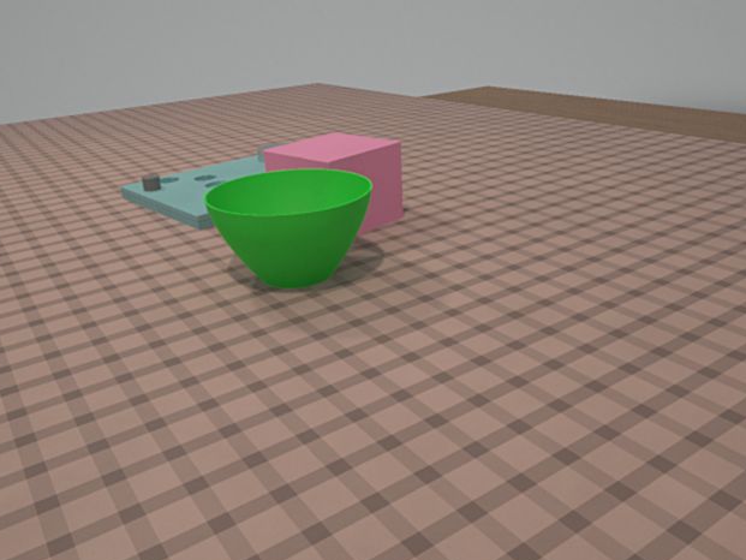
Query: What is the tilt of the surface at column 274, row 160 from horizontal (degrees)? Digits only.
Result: 90
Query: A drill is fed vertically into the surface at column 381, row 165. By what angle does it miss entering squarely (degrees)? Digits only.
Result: 90
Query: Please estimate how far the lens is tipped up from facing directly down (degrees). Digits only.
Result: 67
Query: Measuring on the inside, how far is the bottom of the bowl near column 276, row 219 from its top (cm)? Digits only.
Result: 5
